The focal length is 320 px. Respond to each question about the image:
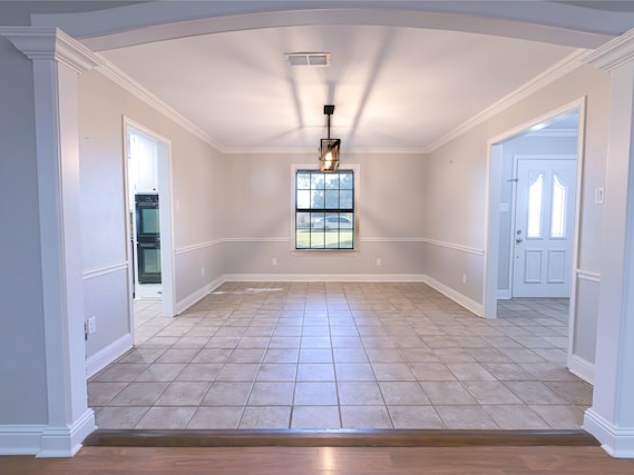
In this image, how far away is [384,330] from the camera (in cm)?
348

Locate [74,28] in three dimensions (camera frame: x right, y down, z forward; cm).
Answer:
(-117, -101, 155)

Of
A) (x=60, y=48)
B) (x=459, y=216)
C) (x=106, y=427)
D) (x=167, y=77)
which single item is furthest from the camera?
(x=459, y=216)

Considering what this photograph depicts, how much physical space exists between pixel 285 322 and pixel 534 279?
3.88 meters

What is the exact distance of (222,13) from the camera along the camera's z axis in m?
1.53

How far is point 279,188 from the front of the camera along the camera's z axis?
5.99m

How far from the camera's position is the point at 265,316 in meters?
3.97

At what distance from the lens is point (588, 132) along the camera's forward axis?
249 cm

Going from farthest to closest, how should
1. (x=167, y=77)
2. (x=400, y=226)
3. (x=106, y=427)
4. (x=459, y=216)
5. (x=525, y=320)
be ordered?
(x=400, y=226) → (x=459, y=216) → (x=525, y=320) → (x=167, y=77) → (x=106, y=427)

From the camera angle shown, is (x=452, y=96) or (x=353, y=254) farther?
(x=353, y=254)

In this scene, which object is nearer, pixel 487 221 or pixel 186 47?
pixel 186 47

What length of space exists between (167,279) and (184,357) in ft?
4.63

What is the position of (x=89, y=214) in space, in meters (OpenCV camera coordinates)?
(-1.74, -0.18, 2.46)

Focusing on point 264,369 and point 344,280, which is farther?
point 344,280

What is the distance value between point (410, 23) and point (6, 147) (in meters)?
2.11

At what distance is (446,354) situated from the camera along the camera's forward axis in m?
2.89

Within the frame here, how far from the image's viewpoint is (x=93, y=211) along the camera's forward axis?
8.21 ft

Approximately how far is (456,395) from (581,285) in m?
1.38

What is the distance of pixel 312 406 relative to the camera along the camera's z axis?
6.80ft

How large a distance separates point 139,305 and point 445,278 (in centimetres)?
458

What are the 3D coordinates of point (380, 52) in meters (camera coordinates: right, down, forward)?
(0.48, -1.38, 2.41)

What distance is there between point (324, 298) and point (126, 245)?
2.77 metres

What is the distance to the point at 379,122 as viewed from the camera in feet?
14.1
